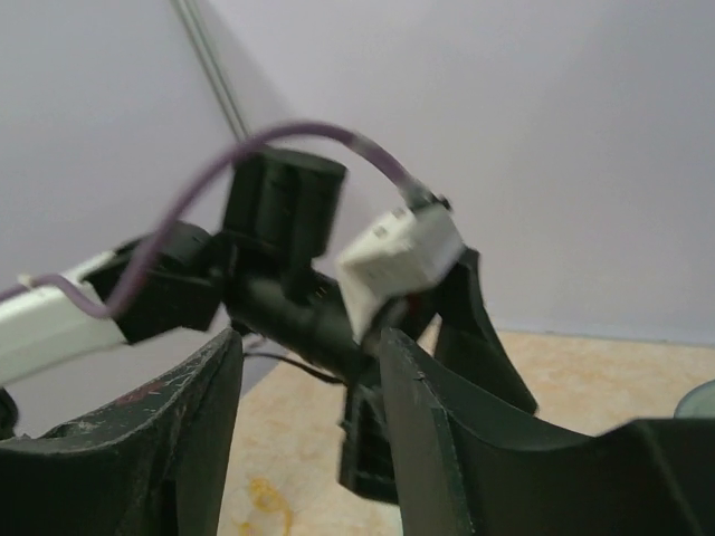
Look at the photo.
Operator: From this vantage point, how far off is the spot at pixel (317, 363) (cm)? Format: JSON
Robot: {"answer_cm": 29.4}
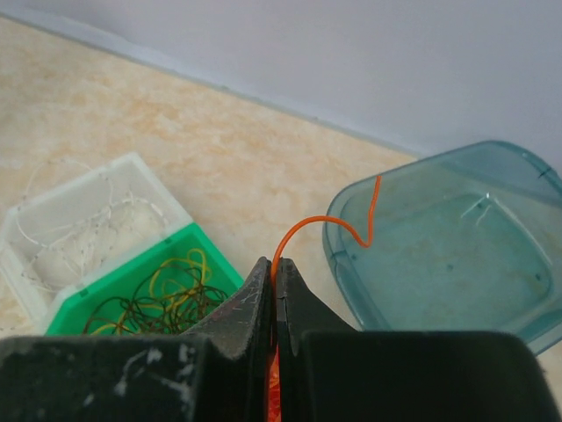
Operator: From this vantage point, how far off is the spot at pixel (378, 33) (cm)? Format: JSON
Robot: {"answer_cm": 51.0}
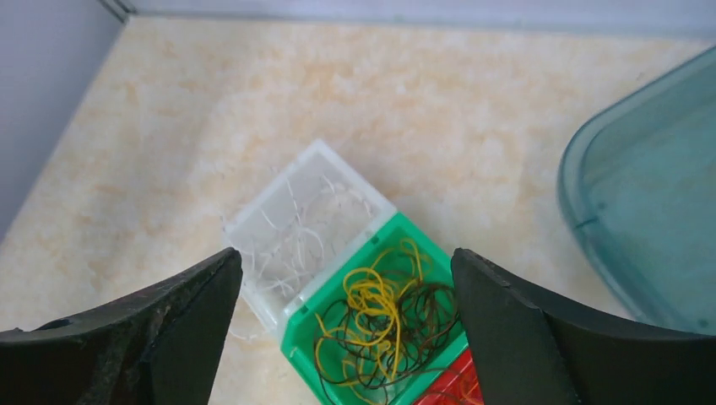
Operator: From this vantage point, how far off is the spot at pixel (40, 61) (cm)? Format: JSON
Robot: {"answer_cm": 59.9}
